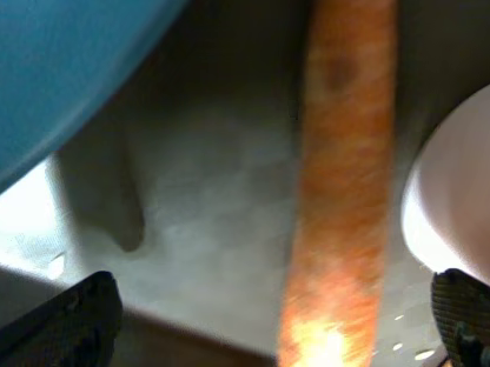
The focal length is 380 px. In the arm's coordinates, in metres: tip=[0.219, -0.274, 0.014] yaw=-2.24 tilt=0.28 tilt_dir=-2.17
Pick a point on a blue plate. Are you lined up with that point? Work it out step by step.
Blue plate: pixel (31, 20)
Where the gripper would land: (249, 234)
Error right in the image ~ -0.045 m
Error up in the image ~ 0.064 m
Image right, in the arm's axes = (cos(yaw), sin(yaw)) = (cos(-2.24), sin(-2.24)) = (-0.620, -0.784)
Image up, in the arm's axes = (-sin(yaw), cos(yaw)) = (0.784, -0.620)
Move = error right * image right + error up * image up = -0.045 * (-0.620, -0.784) + 0.064 * (0.784, -0.620) = (0.078, -0.004) m
Goal = tip + move = (0.219, -0.274) + (0.078, -0.004) = (0.297, -0.278) m
Length of the move = sqrt(0.078**2 + (-0.004)**2) = 0.078 m
Lined up (within 0.02 m)? 0.078 >= 0.02, so no
